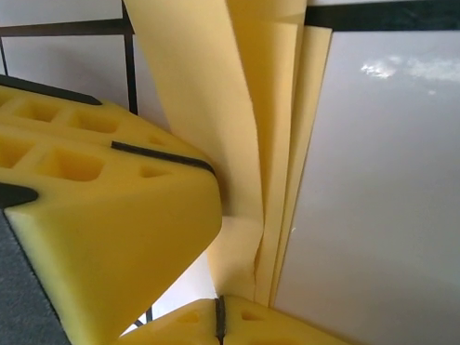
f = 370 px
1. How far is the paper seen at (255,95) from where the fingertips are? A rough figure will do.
0.06 m.
